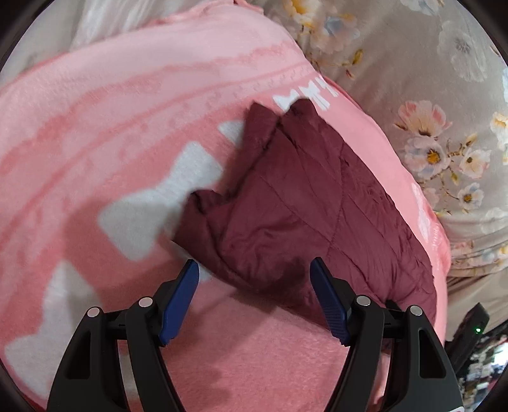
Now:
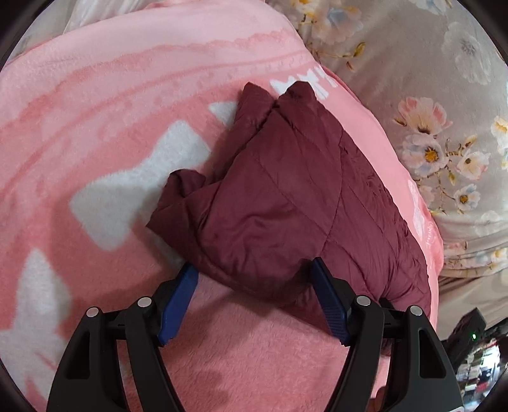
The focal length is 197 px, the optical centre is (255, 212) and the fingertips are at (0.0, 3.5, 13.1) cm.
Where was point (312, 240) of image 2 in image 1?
[316, 247]
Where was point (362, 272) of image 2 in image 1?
[364, 274]
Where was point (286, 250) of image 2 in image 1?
[292, 257]
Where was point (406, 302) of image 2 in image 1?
[410, 303]
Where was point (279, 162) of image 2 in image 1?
[284, 180]
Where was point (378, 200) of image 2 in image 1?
[379, 207]
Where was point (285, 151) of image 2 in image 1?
[289, 169]
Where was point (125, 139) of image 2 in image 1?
[144, 161]
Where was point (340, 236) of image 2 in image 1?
[341, 243]
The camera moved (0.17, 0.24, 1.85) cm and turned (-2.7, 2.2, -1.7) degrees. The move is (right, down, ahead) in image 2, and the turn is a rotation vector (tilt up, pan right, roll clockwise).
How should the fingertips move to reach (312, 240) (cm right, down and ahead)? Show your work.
Same point in image 1: (316, 247)
Lens distortion: small
Without the rotation = (316, 247) rotated by (2.7, -2.2, 1.7) degrees = (306, 239)
Disparity in x = 306 - 312 = -6 px, too small to triangulate
Depth by eye ≈ 12.8 cm
Right of the camera ≈ 3.9 cm
Down from the camera ≈ 1.9 cm
Offset = (right, down, depth) - fingertips = (3.9, 1.9, 12.8) - (0.0, 3.5, 13.1) = (3.9, -1.6, -0.3) cm
Between the fingers? maybe
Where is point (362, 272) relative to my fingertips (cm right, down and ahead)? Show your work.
Same point in image 1: (364, 274)
Lens distortion: too large to triangulate
Depth by eye ≈ 15.6 cm
Right of the camera ≈ 9.9 cm
Down from the camera ≈ 5.5 cm
Offset = (right, down, depth) - fingertips = (9.9, 5.5, 15.6) - (0.0, 3.5, 13.1) = (9.9, 2.0, 2.5) cm
Between the fingers? no
